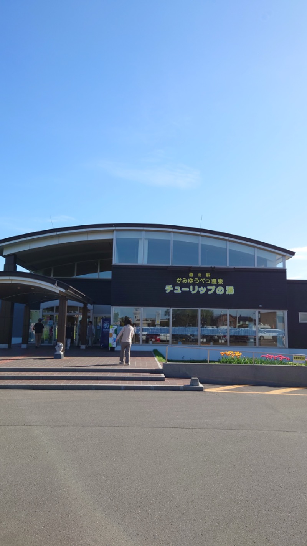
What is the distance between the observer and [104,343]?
72.1 ft

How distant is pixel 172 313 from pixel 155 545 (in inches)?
743

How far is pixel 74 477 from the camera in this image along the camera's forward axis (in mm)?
4781

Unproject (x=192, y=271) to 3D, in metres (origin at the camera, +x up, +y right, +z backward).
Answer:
(0.09, 2.11, -22.50)

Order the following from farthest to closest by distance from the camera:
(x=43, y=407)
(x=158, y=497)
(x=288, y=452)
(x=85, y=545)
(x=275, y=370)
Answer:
(x=275, y=370) → (x=43, y=407) → (x=288, y=452) → (x=158, y=497) → (x=85, y=545)

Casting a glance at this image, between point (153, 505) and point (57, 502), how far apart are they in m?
0.96

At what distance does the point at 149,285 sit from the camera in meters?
22.2

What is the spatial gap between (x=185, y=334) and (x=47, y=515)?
1840 centimetres

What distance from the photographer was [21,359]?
15.9 m

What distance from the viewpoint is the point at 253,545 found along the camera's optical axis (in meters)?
3.42

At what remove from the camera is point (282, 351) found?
73.0 feet

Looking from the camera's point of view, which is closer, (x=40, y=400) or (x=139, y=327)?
(x=40, y=400)

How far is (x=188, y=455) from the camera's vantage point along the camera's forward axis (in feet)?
18.7

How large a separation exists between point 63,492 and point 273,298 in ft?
64.8

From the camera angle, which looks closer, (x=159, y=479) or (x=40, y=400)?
(x=159, y=479)

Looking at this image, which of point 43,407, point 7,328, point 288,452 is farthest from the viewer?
point 7,328

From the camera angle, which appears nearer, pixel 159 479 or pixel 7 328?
pixel 159 479

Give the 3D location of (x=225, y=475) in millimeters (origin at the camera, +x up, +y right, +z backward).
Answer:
(-2437, 860, -4953)

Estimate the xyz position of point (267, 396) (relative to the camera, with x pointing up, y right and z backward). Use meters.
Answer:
(-3.34, 3.08, -11.14)

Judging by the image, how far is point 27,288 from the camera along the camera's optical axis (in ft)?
58.7

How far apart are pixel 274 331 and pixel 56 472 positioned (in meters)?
19.2

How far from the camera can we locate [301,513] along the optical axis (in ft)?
13.1

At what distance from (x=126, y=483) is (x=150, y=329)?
688 inches
